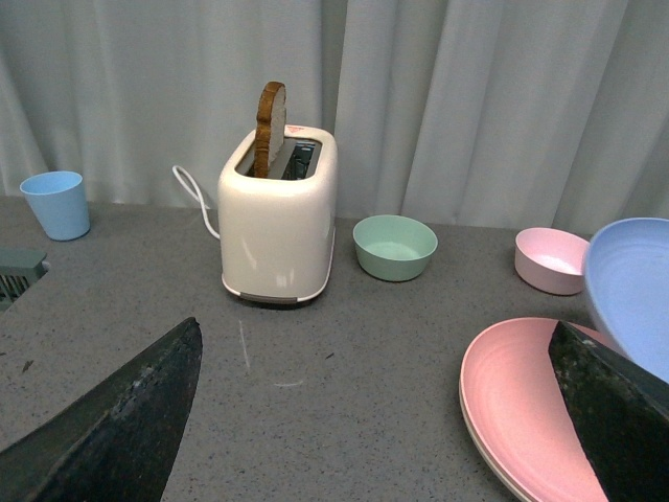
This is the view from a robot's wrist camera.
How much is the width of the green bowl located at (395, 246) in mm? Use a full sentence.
The real-world width of the green bowl located at (395, 246) is close to 114 mm.

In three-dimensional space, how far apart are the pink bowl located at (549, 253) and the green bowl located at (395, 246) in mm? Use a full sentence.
The 3D distance between the pink bowl located at (549, 253) and the green bowl located at (395, 246) comes to 236 mm.

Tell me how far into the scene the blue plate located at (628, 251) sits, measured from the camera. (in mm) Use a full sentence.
Looking through the camera, the blue plate located at (628, 251) is about 400 mm away.

